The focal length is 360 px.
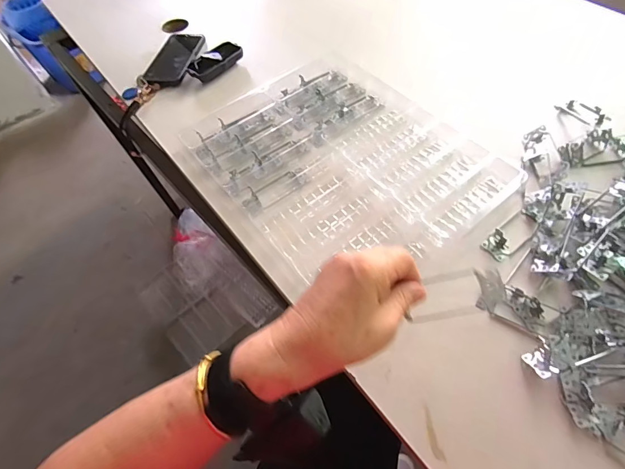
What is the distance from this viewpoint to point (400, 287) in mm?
298

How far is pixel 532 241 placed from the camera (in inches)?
17.56

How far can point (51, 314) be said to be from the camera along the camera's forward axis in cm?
133.4

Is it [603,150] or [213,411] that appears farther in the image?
[603,150]

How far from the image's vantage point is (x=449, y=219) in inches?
18.92

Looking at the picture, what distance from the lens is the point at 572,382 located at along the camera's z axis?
0.35 metres

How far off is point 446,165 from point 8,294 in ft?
5.12

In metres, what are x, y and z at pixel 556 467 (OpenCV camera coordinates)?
(0.232, 0.221, 0.323)

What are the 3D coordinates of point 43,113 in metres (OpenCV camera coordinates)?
(-1.269, -0.577, 1.820)

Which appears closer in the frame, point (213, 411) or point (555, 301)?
point (213, 411)

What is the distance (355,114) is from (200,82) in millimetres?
316

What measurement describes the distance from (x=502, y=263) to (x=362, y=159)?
0.25 m

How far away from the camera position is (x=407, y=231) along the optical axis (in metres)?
0.48

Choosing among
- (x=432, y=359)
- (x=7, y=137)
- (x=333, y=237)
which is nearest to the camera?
(x=432, y=359)

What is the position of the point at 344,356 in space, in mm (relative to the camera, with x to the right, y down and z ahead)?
(24, 87, 255)

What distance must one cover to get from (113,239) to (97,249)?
0.214 ft

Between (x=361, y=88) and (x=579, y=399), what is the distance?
1.835 feet

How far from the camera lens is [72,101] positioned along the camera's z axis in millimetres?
1874

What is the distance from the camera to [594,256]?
1.320 feet

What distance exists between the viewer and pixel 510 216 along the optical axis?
476 millimetres

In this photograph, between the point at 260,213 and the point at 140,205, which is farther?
the point at 140,205

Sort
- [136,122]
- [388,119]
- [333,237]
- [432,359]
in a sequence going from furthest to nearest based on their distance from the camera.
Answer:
[136,122] > [388,119] > [333,237] > [432,359]

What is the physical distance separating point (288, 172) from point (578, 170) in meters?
0.43
